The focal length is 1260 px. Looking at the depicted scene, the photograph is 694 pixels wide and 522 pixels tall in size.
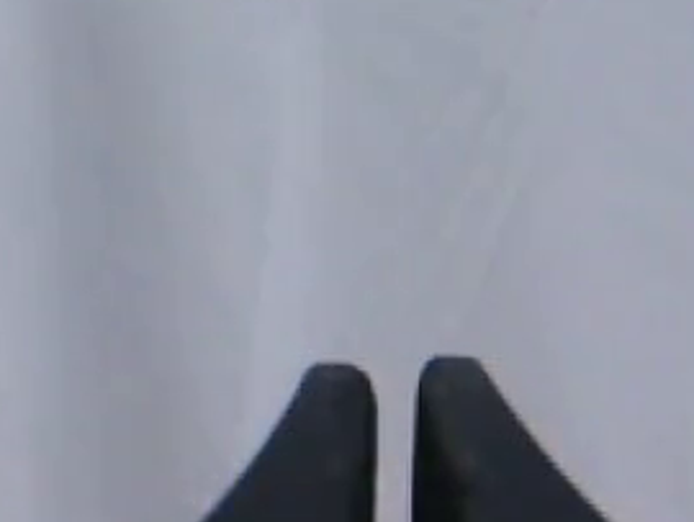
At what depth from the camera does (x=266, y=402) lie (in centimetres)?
70.1

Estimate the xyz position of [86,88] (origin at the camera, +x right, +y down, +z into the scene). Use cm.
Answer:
(-13.9, -9.2, 66.9)

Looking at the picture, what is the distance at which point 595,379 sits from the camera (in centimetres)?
67.0

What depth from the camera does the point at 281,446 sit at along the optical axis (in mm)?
99

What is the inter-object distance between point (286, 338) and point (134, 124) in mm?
140

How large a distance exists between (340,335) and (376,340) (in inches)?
0.76

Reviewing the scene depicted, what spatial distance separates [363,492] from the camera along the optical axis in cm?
9.6

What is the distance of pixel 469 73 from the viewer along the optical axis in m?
0.64

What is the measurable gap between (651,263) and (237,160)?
0.726ft

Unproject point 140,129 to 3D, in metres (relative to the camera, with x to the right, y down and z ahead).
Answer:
(-0.110, -0.070, 0.670)

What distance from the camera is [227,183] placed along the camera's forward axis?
2.198ft

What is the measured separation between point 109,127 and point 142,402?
16.0cm

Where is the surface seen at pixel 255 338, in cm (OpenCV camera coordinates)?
(-4.9, 4.1, 69.0)

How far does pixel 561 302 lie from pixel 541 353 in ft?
0.10

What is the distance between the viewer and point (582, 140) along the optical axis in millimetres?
641

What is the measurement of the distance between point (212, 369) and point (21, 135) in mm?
165

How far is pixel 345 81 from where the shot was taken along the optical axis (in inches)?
25.58

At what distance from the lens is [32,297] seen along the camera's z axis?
2.323 feet
